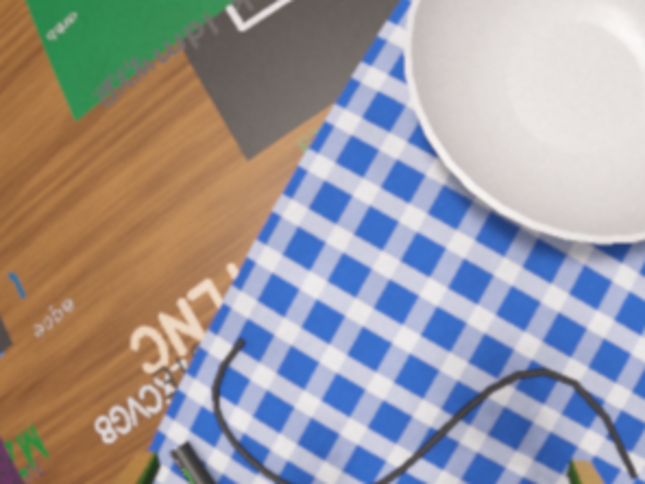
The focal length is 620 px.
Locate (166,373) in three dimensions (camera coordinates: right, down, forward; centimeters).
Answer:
(-9.4, 7.7, 35.3)

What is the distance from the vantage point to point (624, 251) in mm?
303

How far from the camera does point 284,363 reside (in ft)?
1.102

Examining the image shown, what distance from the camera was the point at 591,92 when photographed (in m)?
0.310

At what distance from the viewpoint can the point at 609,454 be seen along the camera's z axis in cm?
29.4

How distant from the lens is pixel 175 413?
1.139 feet

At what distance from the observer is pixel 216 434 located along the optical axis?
341mm

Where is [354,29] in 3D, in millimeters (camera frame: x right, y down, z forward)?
(16, -125, 348)

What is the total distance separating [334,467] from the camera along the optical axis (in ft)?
1.067

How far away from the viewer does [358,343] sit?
32.8 cm
